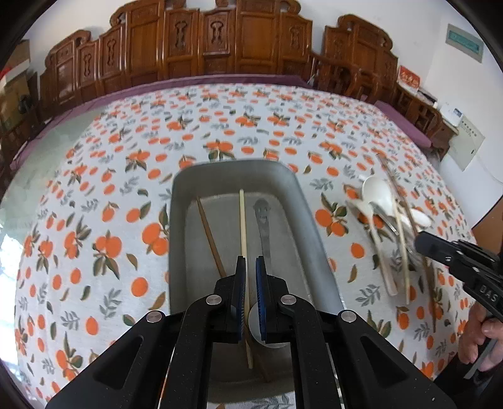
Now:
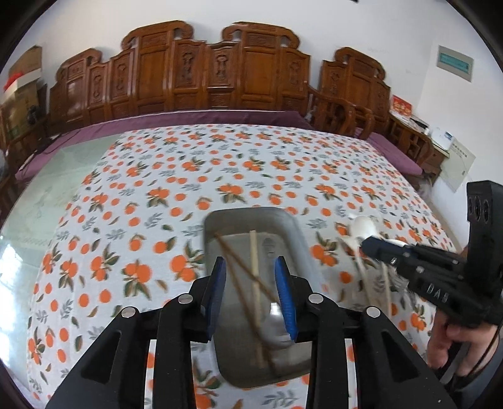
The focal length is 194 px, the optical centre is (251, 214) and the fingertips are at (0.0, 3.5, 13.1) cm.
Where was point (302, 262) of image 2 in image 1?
[304, 230]
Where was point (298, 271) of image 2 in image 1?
[297, 240]
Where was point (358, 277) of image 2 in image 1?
[372, 251]
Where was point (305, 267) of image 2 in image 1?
[308, 236]
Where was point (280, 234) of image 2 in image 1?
[276, 195]
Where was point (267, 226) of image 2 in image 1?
[260, 183]
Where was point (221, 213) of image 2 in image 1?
[201, 168]
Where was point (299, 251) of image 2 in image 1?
[301, 216]
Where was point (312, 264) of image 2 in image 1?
[317, 232]
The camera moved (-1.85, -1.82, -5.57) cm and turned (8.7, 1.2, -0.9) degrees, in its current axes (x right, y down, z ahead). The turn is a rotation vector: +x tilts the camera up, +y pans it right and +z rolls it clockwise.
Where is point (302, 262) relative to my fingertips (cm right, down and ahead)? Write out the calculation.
Same point in image 1: (304, 230)
Lens distortion: small
With the camera's turn undone = (304, 230) rotated by (-8.7, -1.2, 0.9) degrees = (300, 261)
Shift in x = 300 - 302 = -2 px, too small to triangulate
Depth by eye ≈ 23.8 cm
Right of the camera ≈ 6.6 cm
Down from the camera ≈ 6.2 cm
Offset = (right, down, depth) - fingertips = (6.6, 6.2, 23.8) - (0.0, 3.5, 13.1) = (6.6, 2.7, 10.7) cm
Between the fingers? no
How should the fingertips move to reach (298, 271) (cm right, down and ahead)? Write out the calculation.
Same point in image 1: (297, 240)
Lens distortion: small
With the camera's turn undone = (297, 240) rotated by (-8.7, -1.2, 0.9) degrees = (294, 271)
Shift in x = 294 - 298 = -4 px, too small to triangulate
Depth by eye ≈ 25.0 cm
Right of the camera ≈ 6.4 cm
Down from the camera ≈ 7.7 cm
Offset = (right, down, depth) - fingertips = (6.4, 7.7, 25.0) - (0.0, 3.5, 13.1) = (6.4, 4.2, 11.9) cm
Between the fingers? no
